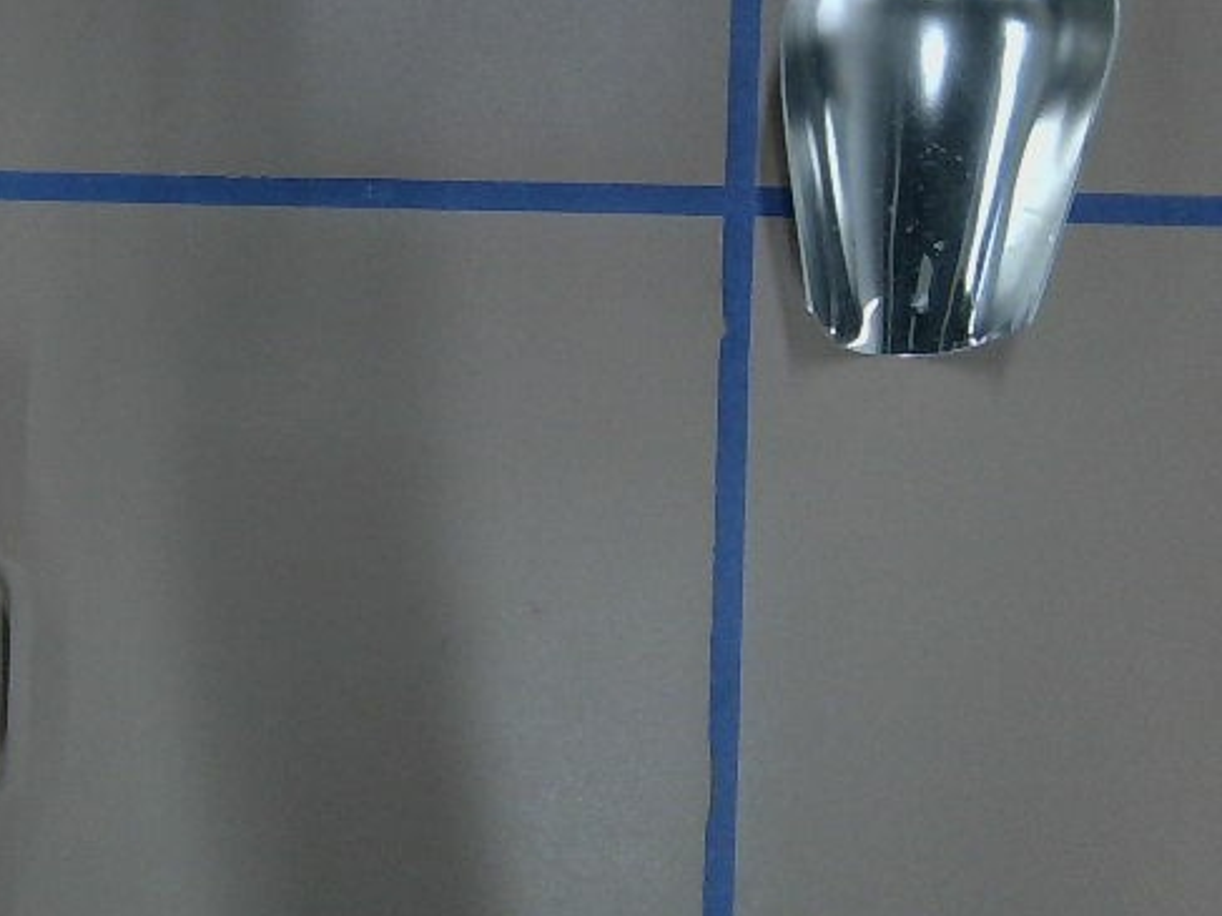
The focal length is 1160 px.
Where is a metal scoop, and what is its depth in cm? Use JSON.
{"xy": [954, 1], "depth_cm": 34.9}
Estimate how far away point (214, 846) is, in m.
0.394
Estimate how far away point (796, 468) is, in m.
0.384
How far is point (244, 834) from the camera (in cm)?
39.3
